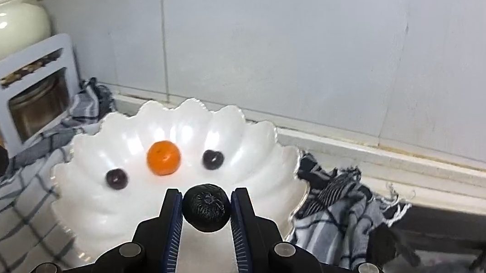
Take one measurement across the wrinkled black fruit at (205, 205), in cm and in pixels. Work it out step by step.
True size ≈ 2.2 cm
Endpoints: (202, 184), (210, 232)
Size in the image = sqrt((210 - 202)^2 + (232 - 184)^2) = 49 px
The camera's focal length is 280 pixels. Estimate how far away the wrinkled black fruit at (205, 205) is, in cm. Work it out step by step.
Distance = focal length * true size / size in the image = 280 * 2.2 / 49 = 12.6 cm
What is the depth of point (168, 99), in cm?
46.4
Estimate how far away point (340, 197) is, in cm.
29.6
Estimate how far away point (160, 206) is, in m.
0.327
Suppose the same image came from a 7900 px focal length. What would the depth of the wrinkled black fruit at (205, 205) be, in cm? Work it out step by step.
Distance = focal length * true size / size in the image = 7900 * 2.2 / 49 = 354.7 cm
